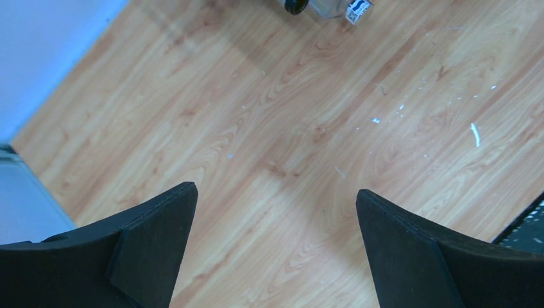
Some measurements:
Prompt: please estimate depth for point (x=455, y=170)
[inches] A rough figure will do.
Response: That's 15 inches.

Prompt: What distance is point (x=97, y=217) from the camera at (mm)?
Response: 486 millimetres or so.

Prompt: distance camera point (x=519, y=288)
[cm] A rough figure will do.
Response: Around 5 centimetres.

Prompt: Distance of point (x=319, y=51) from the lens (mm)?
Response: The camera is 438 millimetres from point (x=319, y=51).

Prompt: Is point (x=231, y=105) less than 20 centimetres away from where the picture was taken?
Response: No

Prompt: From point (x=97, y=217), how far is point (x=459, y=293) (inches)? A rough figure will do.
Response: Around 22 inches, point to point.

